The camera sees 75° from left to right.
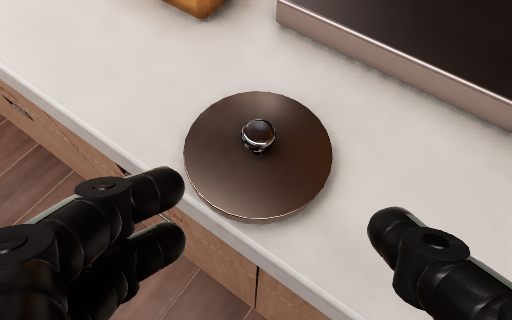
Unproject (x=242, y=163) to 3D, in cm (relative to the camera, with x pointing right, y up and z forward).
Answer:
(-1.1, -0.3, 25.9)

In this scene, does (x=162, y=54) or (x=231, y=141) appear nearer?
(x=231, y=141)

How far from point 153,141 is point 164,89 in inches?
2.28

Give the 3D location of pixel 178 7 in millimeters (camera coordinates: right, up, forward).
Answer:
(-84, 166, 361)

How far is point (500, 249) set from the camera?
24.0 cm

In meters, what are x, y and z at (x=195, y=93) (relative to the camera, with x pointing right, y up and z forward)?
(-0.056, 0.062, 0.309)

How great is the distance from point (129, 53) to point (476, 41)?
13.02 inches

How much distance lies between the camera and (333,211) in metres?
0.253

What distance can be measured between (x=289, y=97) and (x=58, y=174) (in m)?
1.277

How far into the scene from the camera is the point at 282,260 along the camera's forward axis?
235 millimetres

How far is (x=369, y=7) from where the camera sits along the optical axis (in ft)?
1.070

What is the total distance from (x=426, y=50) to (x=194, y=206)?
0.245 meters

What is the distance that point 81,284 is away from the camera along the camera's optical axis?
0.303ft

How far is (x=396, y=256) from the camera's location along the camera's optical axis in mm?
105

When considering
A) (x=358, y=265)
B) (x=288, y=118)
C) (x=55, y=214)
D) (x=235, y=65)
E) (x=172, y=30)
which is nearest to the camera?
(x=55, y=214)

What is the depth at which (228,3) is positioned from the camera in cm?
37.4

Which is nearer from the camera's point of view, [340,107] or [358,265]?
[358,265]

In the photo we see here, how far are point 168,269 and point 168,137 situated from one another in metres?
0.951

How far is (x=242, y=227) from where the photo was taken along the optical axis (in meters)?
0.246

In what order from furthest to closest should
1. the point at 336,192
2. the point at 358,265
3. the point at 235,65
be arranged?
1. the point at 235,65
2. the point at 336,192
3. the point at 358,265

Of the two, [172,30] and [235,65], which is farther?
[172,30]

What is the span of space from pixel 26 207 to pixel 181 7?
1.209m

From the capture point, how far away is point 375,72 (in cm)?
32.4
